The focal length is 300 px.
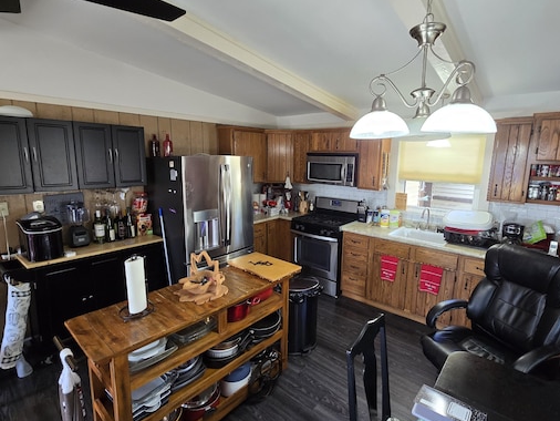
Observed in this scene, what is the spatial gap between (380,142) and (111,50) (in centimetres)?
304

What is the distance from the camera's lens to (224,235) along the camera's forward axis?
11.6 feet

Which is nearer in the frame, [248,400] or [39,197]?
[248,400]

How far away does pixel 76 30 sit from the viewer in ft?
8.89

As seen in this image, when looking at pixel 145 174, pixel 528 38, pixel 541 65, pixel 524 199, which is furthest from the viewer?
pixel 145 174

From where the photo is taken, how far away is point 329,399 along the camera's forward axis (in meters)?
2.23

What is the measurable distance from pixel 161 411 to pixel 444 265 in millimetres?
2704

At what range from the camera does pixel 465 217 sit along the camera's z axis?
3.06 m

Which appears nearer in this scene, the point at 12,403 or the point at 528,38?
the point at 528,38

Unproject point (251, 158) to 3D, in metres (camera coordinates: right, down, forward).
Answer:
(-0.33, -0.64, 3.72)

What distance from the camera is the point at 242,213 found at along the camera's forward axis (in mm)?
3712

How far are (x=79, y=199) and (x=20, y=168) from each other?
2.03 ft

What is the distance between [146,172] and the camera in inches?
139

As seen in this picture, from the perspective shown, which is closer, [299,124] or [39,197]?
[39,197]

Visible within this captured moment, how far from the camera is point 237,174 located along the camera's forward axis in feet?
11.7

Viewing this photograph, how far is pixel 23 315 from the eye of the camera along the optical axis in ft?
7.93

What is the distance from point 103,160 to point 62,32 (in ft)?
3.75

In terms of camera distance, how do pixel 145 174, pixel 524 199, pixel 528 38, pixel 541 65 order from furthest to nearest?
pixel 145 174
pixel 524 199
pixel 541 65
pixel 528 38

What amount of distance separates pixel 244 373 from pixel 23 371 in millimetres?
1880

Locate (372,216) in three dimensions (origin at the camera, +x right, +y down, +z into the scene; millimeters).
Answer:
(1263, 81, 3898)

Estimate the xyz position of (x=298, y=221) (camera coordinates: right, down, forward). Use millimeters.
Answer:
(274, 145, 4105)

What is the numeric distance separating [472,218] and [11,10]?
3941mm

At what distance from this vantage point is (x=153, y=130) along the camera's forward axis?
3.68m
